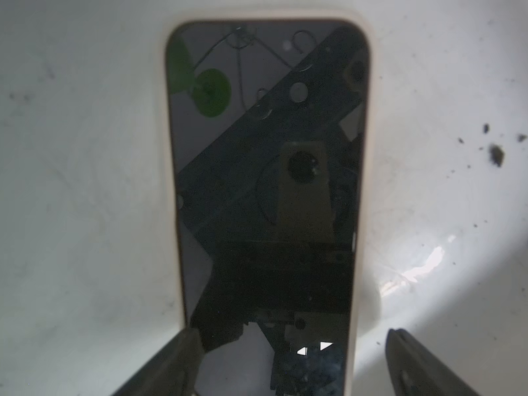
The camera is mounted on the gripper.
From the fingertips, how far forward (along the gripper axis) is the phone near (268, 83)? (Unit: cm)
~2.9 cm

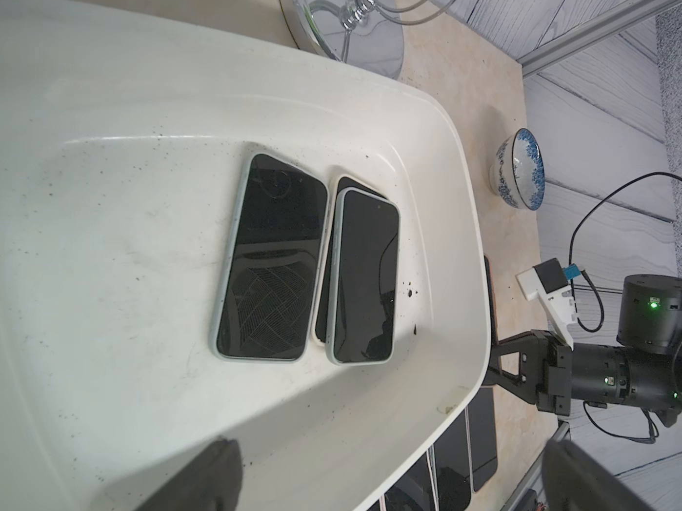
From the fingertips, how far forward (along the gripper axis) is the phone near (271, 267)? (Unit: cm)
~16.1 cm

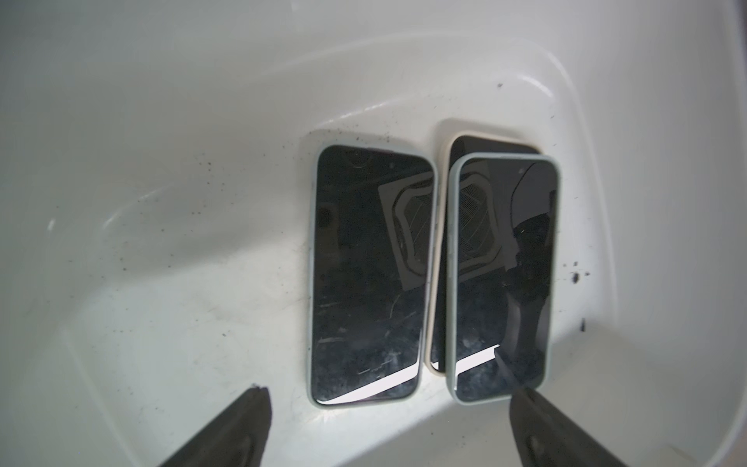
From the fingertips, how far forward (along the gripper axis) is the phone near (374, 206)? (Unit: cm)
~8.0 cm

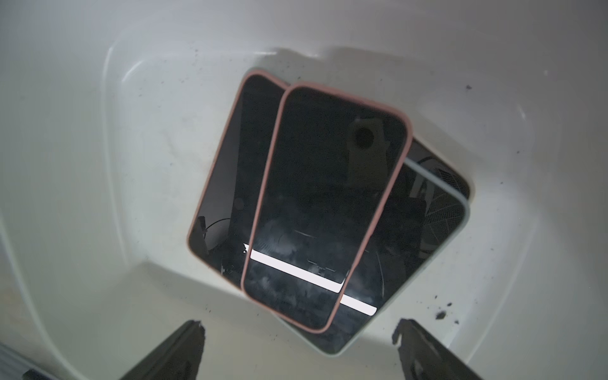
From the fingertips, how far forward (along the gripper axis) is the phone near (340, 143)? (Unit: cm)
~6.4 cm

